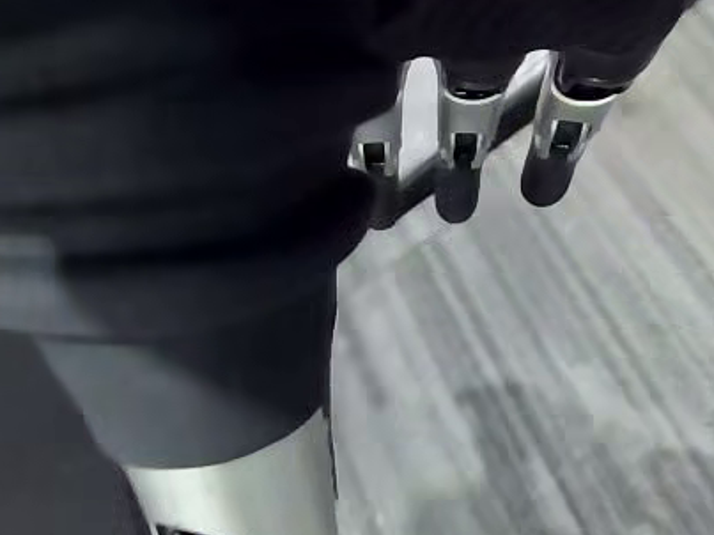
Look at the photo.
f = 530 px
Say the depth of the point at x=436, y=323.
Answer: about 62.4 cm
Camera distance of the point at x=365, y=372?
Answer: about 64.2 cm
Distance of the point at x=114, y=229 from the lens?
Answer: about 5.2 cm
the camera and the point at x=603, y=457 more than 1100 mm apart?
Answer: no
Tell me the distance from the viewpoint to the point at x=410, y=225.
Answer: about 66.8 cm
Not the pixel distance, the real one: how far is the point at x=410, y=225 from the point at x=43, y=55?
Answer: about 63.2 cm
